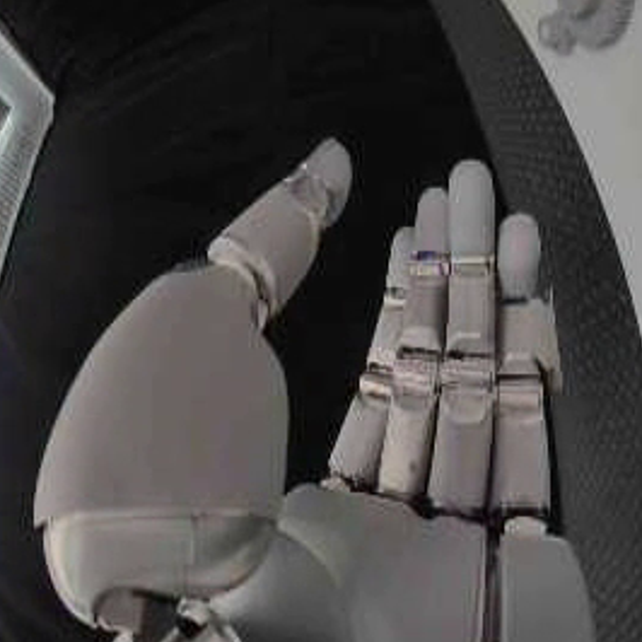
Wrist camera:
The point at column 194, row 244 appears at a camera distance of 79.8 cm.
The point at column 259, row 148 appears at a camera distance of 81.8 cm.
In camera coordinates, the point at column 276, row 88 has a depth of 85.8 cm.
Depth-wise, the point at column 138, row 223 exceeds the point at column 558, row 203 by 68.0 cm.
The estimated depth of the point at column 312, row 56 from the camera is 85.2 cm.
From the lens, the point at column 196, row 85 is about 97.9 cm away.
